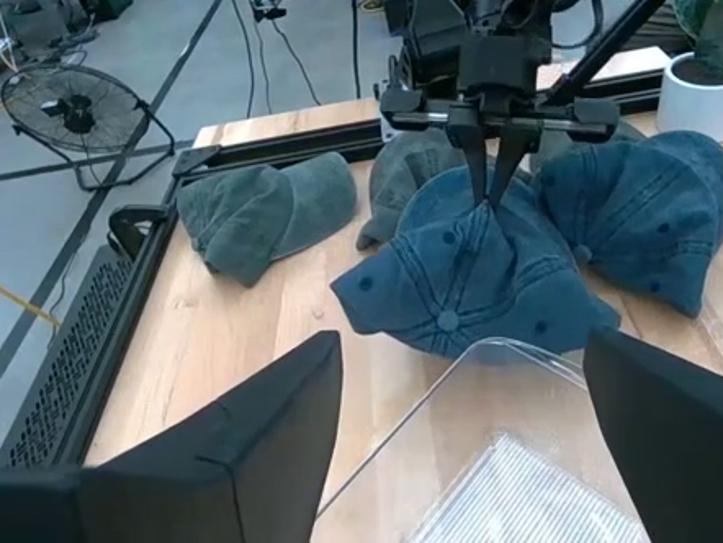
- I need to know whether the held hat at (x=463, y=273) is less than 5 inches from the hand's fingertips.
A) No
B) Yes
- A
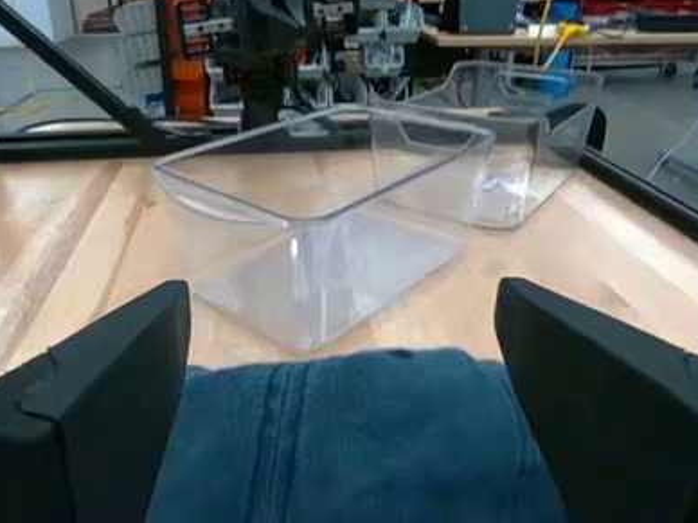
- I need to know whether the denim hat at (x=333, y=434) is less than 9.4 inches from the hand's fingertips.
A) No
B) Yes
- B
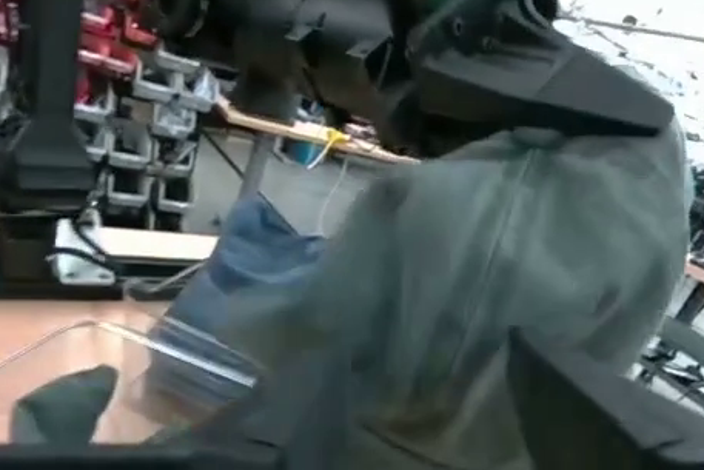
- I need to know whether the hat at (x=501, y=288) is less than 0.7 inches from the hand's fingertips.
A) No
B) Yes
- A
